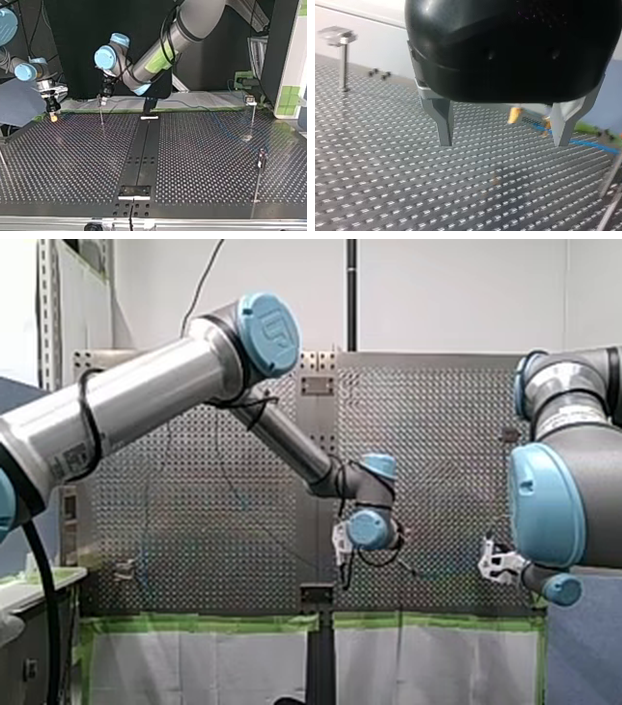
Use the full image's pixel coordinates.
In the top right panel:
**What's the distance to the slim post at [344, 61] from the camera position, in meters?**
0.533

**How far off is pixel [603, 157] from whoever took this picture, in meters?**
0.547

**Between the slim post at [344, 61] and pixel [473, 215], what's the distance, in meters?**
0.367

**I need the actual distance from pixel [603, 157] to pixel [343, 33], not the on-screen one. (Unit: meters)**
0.507

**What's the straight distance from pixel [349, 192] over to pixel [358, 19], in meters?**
0.944

